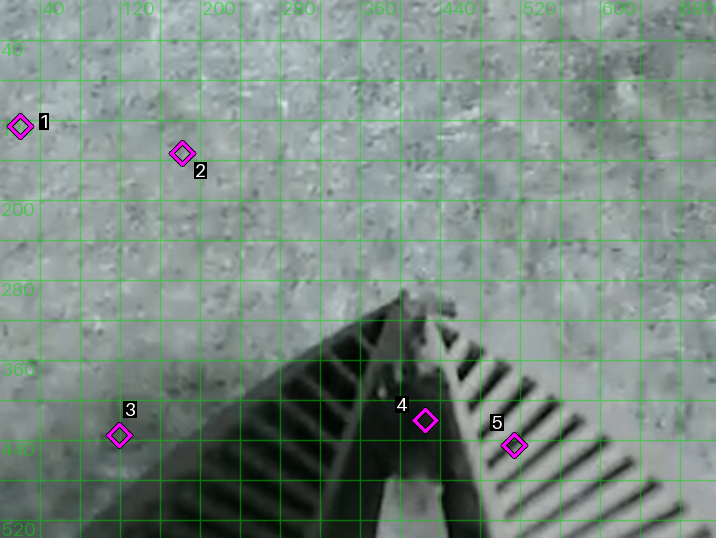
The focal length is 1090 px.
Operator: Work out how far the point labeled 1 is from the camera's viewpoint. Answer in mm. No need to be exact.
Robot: 209 mm
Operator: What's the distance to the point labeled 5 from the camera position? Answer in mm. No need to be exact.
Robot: 105 mm
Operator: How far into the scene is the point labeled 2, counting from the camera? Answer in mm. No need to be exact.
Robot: 200 mm
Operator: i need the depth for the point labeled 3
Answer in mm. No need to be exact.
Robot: 182 mm
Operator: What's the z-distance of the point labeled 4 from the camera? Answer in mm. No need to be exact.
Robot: 120 mm
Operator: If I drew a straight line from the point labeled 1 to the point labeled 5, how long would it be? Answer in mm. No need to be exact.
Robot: 137 mm
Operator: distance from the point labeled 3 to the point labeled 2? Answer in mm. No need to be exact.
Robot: 51 mm
